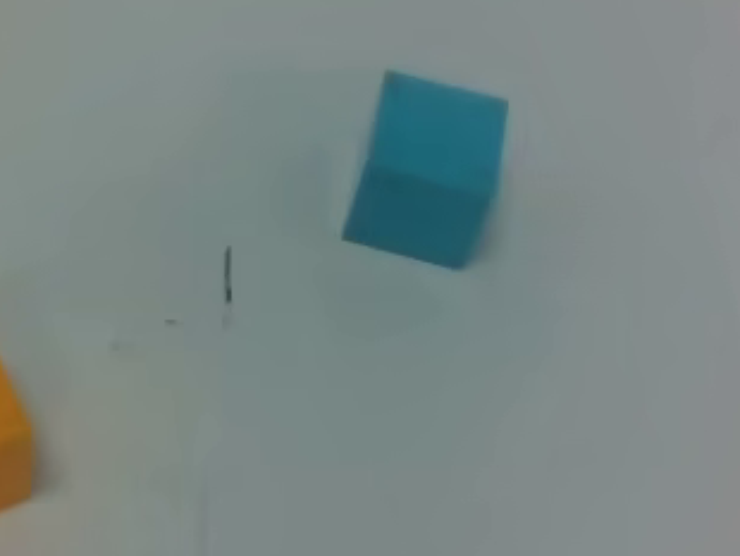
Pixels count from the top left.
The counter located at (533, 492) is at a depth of 41.9 centimeters.
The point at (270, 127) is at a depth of 49.3 centimeters.
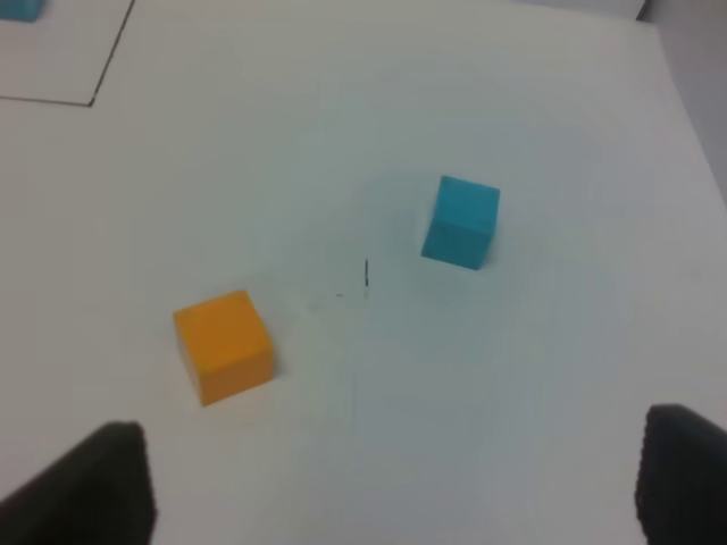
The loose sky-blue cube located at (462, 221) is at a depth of 43.4 centimeters.
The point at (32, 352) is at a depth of 38.5 centimeters.
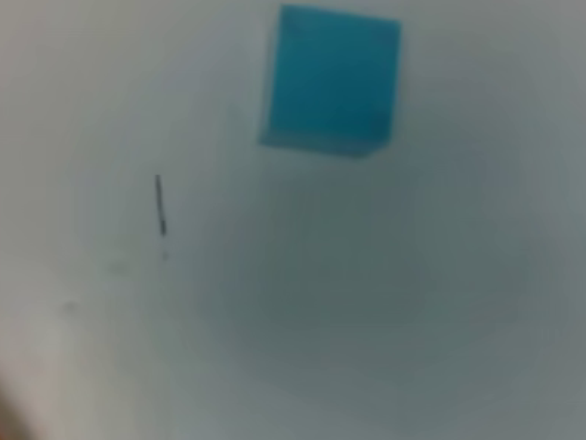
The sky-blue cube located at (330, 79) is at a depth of 29.0 centimeters.
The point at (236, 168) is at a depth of 32.5 centimeters.
